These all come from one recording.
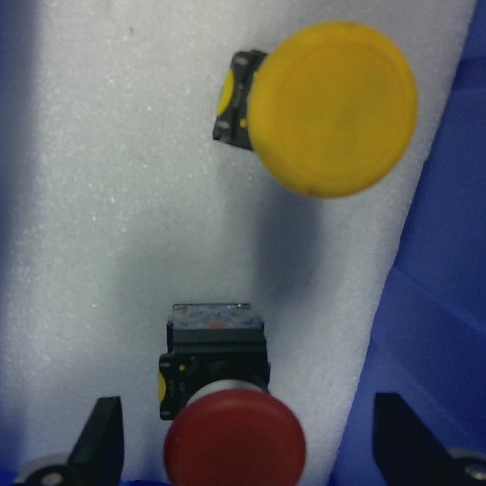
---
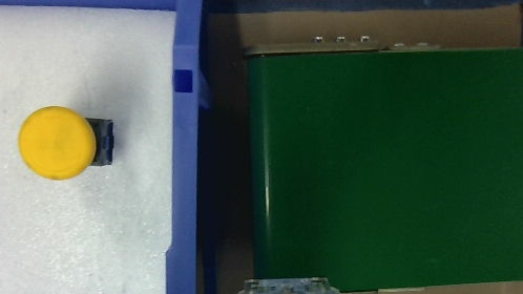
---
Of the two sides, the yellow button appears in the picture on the left.
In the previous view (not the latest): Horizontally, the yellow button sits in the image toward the right.
